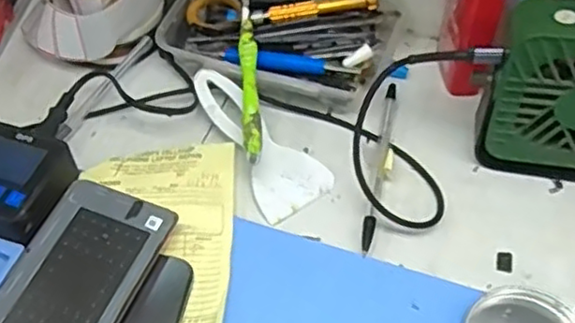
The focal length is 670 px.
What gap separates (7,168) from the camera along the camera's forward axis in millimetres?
406

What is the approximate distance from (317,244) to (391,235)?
4.6 centimetres

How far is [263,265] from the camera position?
15.70 inches

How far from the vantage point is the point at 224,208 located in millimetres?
426

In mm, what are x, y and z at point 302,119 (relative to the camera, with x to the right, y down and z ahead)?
(9, -30, 487)

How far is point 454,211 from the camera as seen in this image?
1.427 feet

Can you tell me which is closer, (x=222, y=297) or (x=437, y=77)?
(x=222, y=297)

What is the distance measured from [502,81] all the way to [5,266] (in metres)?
0.312

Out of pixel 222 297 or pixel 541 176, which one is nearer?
pixel 222 297

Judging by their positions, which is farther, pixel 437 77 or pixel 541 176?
pixel 437 77

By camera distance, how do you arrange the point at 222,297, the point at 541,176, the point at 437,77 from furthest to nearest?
the point at 437,77, the point at 541,176, the point at 222,297

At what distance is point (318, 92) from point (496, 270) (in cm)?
16.8

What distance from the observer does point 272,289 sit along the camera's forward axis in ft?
1.278

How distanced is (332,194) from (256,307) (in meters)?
0.099

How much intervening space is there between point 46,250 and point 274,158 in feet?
0.524

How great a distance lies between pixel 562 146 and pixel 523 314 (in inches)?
4.26

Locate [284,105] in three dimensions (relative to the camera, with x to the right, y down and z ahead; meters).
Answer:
(-0.004, -0.041, 0.493)

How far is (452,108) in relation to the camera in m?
0.490

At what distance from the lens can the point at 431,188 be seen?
44.3 centimetres

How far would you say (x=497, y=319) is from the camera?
0.381 meters

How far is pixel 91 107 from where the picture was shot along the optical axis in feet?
1.570

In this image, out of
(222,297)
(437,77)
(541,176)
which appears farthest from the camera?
(437,77)

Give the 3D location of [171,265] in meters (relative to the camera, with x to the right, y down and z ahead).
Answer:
(-0.069, 0.061, 0.384)
